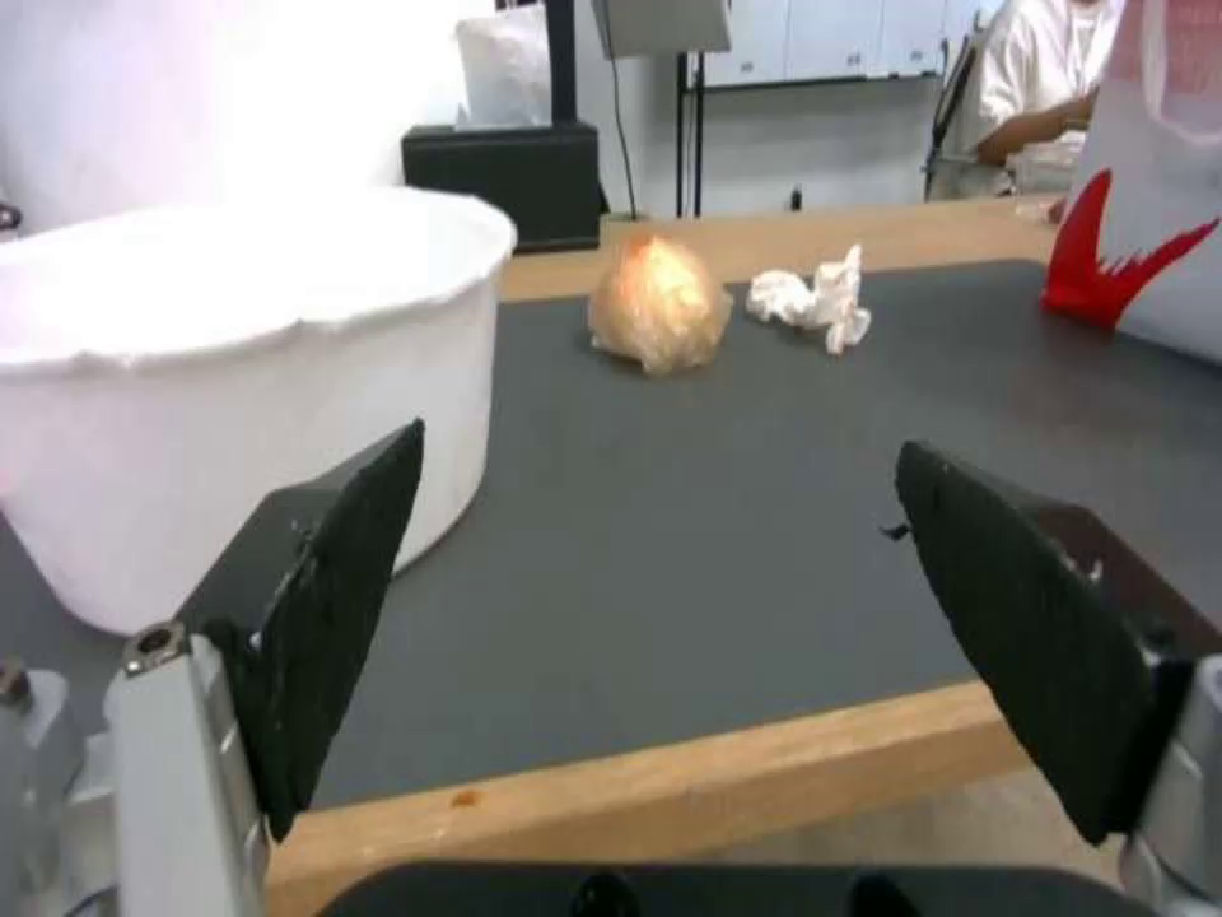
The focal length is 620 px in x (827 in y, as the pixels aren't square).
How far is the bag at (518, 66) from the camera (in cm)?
62.0
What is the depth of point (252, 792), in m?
0.077
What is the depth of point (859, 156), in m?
3.255
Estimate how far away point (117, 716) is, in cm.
6.7
